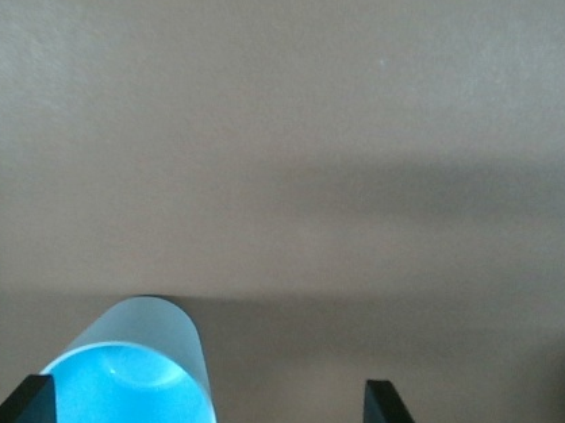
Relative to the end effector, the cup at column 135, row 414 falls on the left.
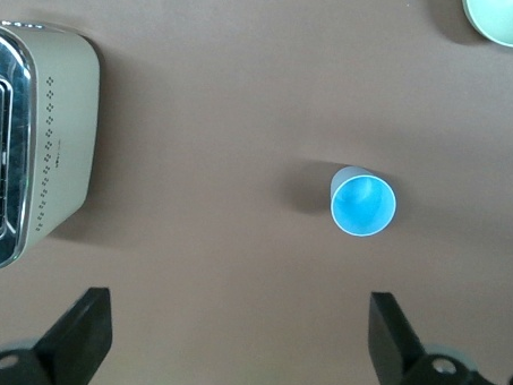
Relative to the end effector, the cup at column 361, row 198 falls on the right.
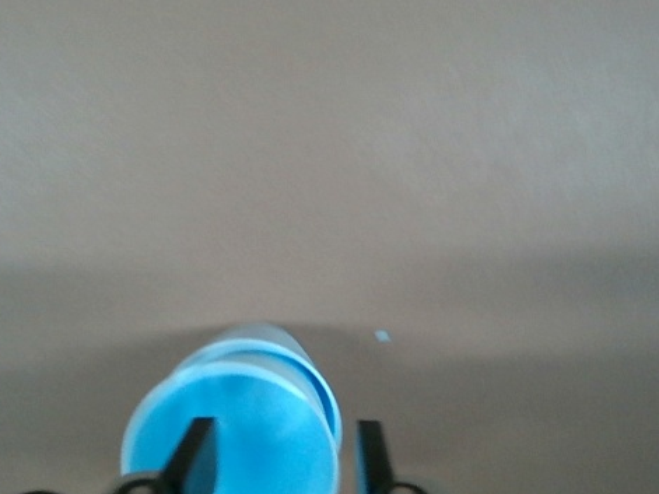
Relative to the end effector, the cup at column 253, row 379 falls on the left.
